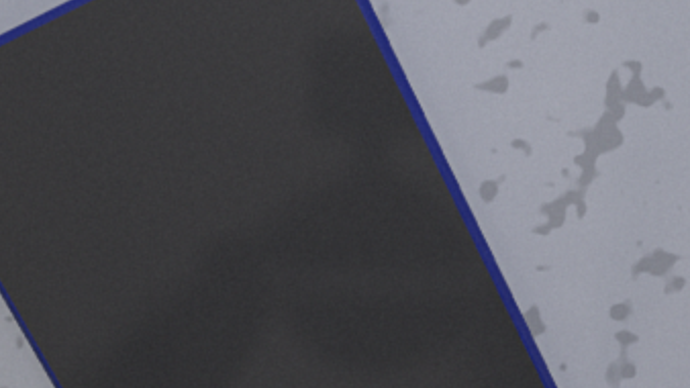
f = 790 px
> What depth does the camera see the phone at x=260, y=260 at in centimetres? Roughly is fine. Leave out the unit.
13
> Depth reading at pixel x=427, y=203 in centimetres? Roughly is fine. Leave out the unit.
13
> Depth estimate for pixel x=235, y=172, please. (in centimetres) Roughly is fine. Leave out the unit.
13
> If I'm looking through this camera, how far away is pixel x=529, y=291 in centimetres? Roughly is fine. Leave out the unit.
14
> Is it more than 20cm from the camera to pixel x=572, y=297? Answer yes or no.
No
